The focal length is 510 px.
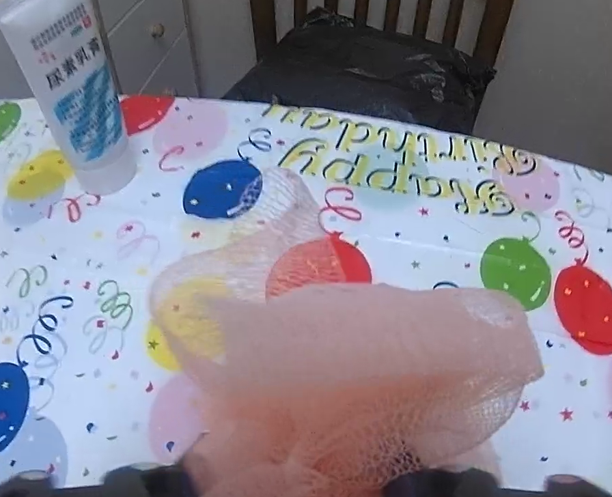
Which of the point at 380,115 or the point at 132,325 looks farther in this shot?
the point at 380,115

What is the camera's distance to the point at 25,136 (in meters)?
0.279

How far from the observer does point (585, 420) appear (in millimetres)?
170

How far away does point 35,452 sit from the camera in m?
0.163

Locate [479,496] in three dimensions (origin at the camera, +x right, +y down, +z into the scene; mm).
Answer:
(34, 47, 85)

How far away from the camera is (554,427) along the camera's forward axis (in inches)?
6.65

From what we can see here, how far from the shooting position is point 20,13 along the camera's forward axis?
0.528ft

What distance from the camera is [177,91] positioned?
882 millimetres

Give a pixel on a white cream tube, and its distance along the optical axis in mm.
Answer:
(74, 74), 194 mm

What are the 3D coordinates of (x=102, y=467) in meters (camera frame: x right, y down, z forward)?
(-0.074, 0.077, 0.161)

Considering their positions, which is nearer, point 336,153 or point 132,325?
point 132,325

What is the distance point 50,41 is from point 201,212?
0.106 m

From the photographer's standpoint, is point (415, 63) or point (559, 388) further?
point (415, 63)

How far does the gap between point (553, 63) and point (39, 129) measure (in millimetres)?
857

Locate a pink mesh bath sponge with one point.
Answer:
(369, 355)

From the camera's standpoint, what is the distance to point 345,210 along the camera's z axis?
0.232 m

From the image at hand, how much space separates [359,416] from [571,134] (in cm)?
100.2

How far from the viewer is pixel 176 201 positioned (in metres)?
0.239

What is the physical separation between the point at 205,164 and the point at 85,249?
0.074m
